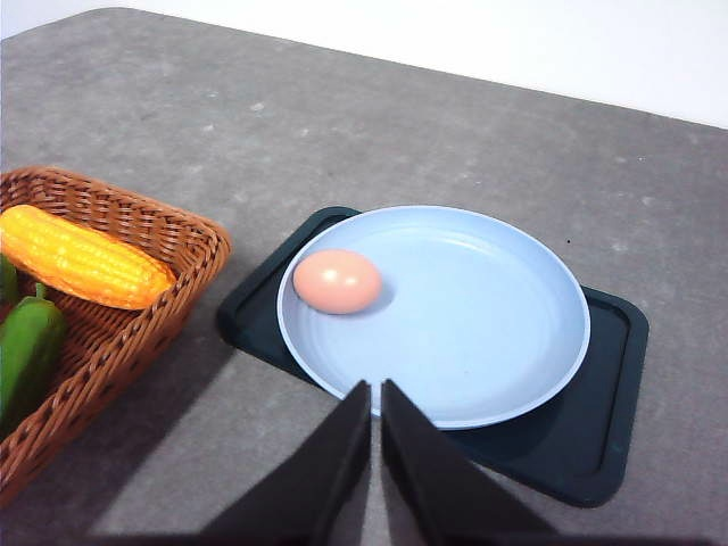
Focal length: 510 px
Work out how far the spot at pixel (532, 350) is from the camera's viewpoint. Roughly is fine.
Approx. 33 cm
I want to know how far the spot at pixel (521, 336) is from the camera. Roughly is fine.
Approx. 34 cm
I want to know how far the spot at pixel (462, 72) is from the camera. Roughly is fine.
Approx. 68 cm
